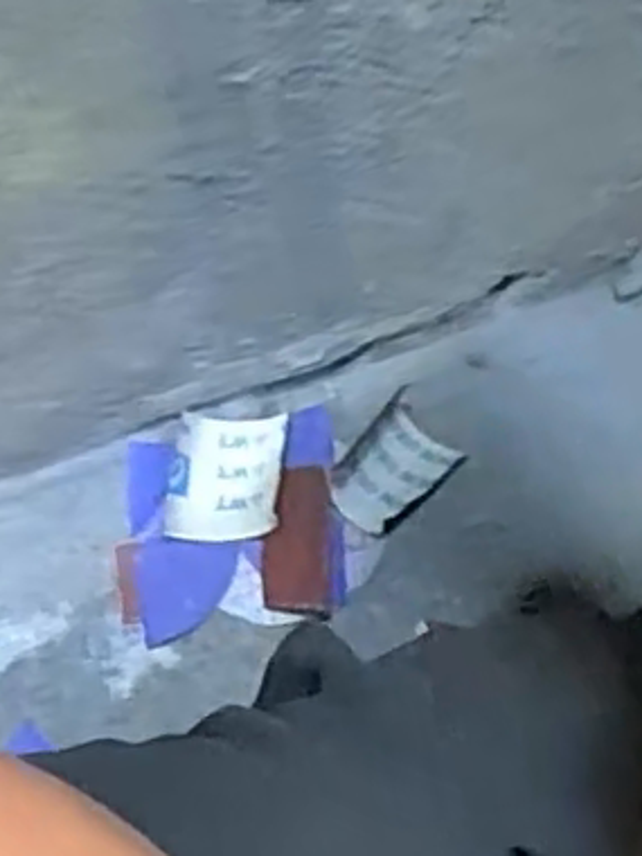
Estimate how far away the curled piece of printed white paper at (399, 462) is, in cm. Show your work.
Edges: (427, 432), (342, 516)
Physical size ≈ 8.3 cm
Size in the image = √((427 − 342)² + (516 − 432)²) = 120 px
Focal length ≈ 1290 px
Distance from the camera = focal length × physical size / size in the image = 1290 × 8.3 / 120 = 89.2 cm
